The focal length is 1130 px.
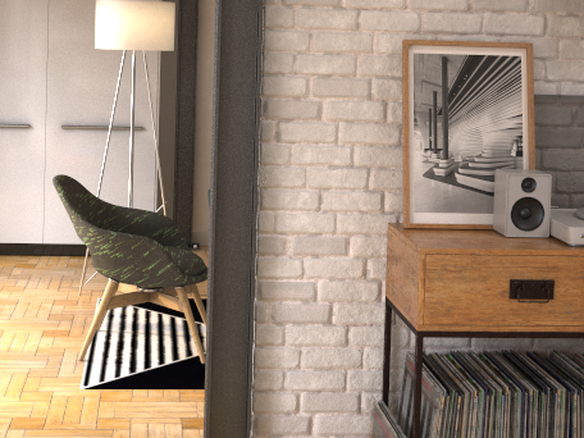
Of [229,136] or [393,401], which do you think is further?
[393,401]

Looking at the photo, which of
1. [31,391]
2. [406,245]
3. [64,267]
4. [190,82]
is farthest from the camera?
[190,82]

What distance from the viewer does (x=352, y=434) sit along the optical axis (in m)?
3.73

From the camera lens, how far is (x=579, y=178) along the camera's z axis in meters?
3.65

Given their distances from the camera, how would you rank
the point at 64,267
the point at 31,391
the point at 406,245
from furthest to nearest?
the point at 64,267
the point at 31,391
the point at 406,245

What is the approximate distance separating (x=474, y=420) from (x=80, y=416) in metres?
1.91

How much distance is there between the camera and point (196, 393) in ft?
16.3

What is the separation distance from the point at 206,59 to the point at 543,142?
4.83m

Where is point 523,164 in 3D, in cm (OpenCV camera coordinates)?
(72, -17, 355)

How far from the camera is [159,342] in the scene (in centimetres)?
574

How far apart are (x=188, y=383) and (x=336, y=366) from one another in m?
1.55

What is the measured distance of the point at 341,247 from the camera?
3.63 m

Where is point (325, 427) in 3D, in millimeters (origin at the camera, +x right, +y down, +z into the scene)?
(105, 652, 3712)

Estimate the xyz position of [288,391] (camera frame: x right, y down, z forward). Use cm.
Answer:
(-1, 54, 368)

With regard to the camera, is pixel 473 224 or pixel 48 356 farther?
pixel 48 356

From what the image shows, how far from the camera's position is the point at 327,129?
3559 millimetres

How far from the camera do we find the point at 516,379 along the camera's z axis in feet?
11.1

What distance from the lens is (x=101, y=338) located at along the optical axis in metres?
5.76

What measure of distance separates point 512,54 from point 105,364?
2644 millimetres

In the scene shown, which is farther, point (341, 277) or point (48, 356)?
point (48, 356)

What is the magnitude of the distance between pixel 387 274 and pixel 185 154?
472 cm

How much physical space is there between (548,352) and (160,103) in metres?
4.91

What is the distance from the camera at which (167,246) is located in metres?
5.77
